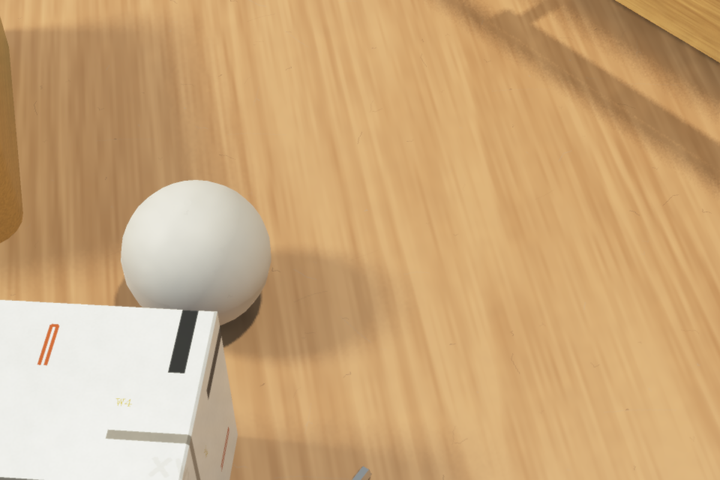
[request] Could you estimate how far the ball at column 196, row 250 is from the camera in meters?
[reply] 0.439 meters
[request] What's the z-distance of point column 240, row 409 from the camera in meters?
[reply] 0.453 meters
[request] I'm wondering how far the ball at column 196, row 250 is from point column 166, row 385. Give it in meters.
[reply] 0.074 meters
[request] What's the depth to point column 68, row 422 in meters?
[reply] 0.369 meters
